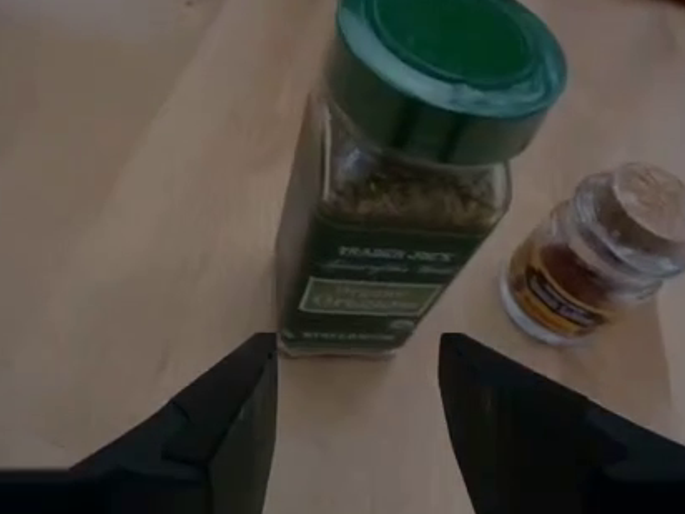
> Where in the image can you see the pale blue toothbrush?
I can't find the pale blue toothbrush in this picture.
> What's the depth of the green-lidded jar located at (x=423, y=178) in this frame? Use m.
Around 0.100 m.
